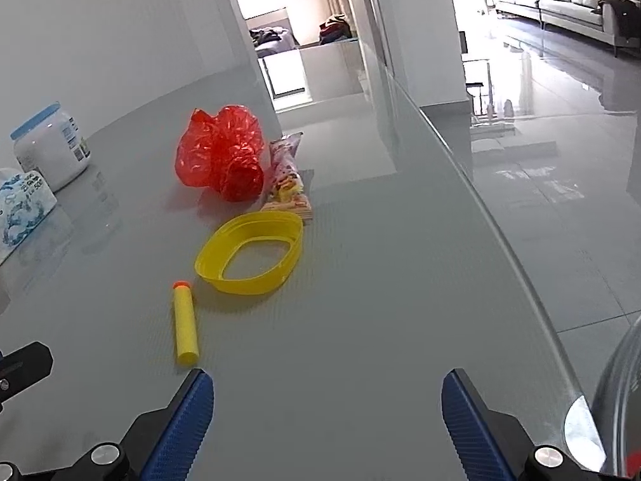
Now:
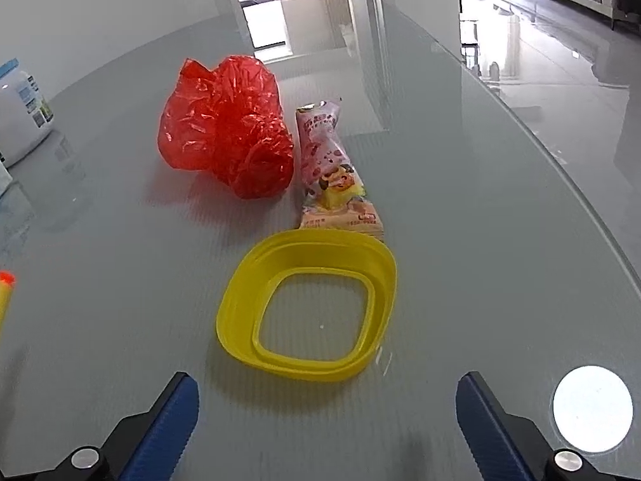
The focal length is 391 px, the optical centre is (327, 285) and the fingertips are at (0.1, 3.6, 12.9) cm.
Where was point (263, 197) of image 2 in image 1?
[242, 200]
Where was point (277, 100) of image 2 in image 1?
[260, 137]
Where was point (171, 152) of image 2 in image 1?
[184, 173]
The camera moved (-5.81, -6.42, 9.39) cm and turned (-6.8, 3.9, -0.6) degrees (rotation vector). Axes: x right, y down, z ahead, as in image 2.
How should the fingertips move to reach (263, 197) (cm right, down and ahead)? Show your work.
Same point in image 1: (242, 200)
Lens distortion: small
Corrected for the turn = (242, 200) rotated by (6.8, -3.9, 0.6) degrees = (211, 147)
Disparity in x = 211 - 263 = -52 px
Pixels from centre = 211 - 327 = -116 px
Depth = (focal length × move right - pixels from centre × move ahead) / disparity = (391 × (-5.81) - (-116) × 9.39) / (-52) = (-2271.71 - (-1089.24)) / (-52) = -1182.47 / (-52) = 22.7 cm
Right of the camera = (x - centre x) × depth / focal length = (263 - 327) × 22.7 / 391 = -3.7 cm
Down from the camera = (y - centre y) × depth / focal length = (197 - 285) × 22.7 / 391 = -5.1 cm
Offset = (right, down, depth) - fingertips = (-3.7, -5.1, 22.7) - (0.1, 3.6, 12.9) = (-3.8, -8.7, 9.8) cm
Would the fingertips close on that exact spot? no
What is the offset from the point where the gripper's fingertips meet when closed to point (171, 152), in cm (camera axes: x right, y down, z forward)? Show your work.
Same point in image 1: (184, 173)
Lens distortion: large, but it has little effect on this depth
Corrected for the turn = (184, 173) rotated by (6.8, -3.9, 0.6) degrees = (147, 115)
Disparity in y = 115 - 152 = -37 px
Pixels from centre = 115 - 285 = -170 px
Depth = (focal length × move down - pixels from centre × move ahead) / disparity = (391 × (-6.42) - (-170) × 9.39) / (-37) = (-2510.22 - (-1596.3)) / (-37) = -913.92 / (-37) = 24.7 cm
Right of the camera ≈ -10.9 cm
Down from the camera ≈ -9.3 cm
Offset = (right, down, depth) - fingertips = (-10.9, -9.3, 24.7) - (0.1, 3.6, 12.9) = (-11.0, -12.9, 11.8) cm
Would the fingertips close on that exact spot? no
